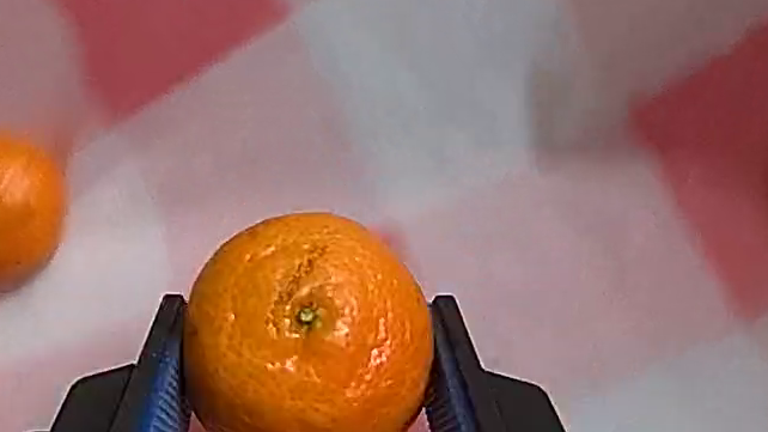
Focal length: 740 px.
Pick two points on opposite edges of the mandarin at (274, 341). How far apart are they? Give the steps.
Real size ≈ 3.5 cm
Edges: (184, 341), (432, 341)
Size in pixels = 432 - 184 = 248 px
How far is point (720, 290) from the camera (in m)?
0.123
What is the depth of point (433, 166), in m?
0.162
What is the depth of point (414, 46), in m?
0.163
